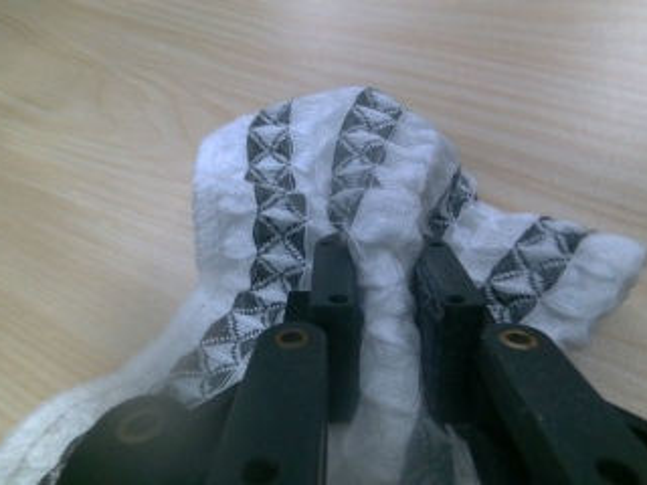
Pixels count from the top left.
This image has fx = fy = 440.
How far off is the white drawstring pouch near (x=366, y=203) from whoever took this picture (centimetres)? 9.4 cm
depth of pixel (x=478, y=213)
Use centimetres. 10.2 cm
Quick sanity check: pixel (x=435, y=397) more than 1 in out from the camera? yes
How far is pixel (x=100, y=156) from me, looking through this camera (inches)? 6.5 in
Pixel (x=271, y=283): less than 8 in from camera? yes
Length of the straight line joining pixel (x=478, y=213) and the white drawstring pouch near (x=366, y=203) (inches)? 1.1 in
